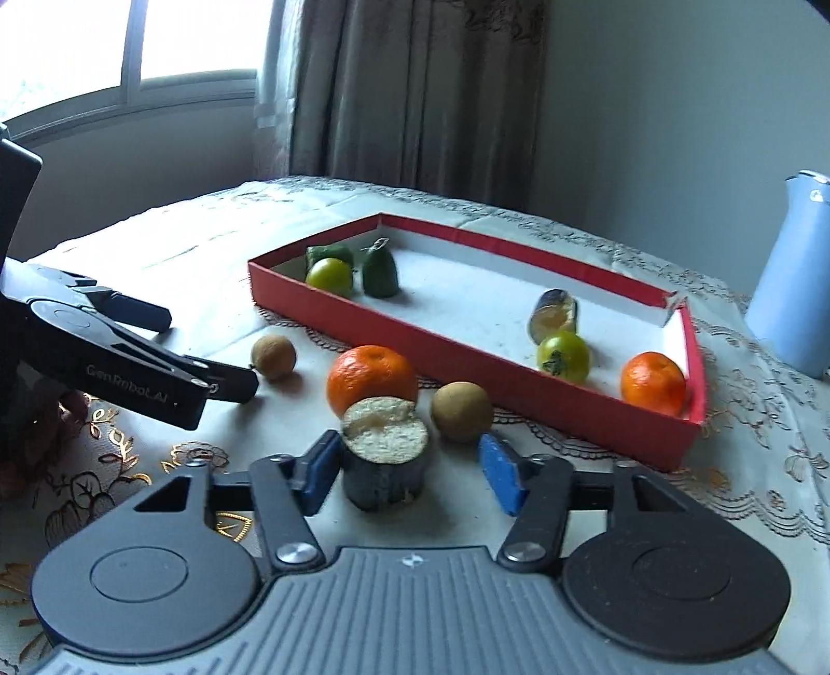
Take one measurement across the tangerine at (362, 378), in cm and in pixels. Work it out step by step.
Real size ~ 4.1 cm
Endpoints: (326, 386), (413, 368)
Size in the image = sqrt((413 - 326)**2 + (386 - 368)**2) = 89 px
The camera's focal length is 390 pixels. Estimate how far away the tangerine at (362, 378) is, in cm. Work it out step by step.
Depth = focal length * real size / size in the image = 390 * 4.1 / 89 = 18.0 cm
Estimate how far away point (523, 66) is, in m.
1.031
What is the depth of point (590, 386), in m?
0.228
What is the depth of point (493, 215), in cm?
56.3
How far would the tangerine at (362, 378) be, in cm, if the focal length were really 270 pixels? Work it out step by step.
Depth = focal length * real size / size in the image = 270 * 4.1 / 89 = 12.4 cm
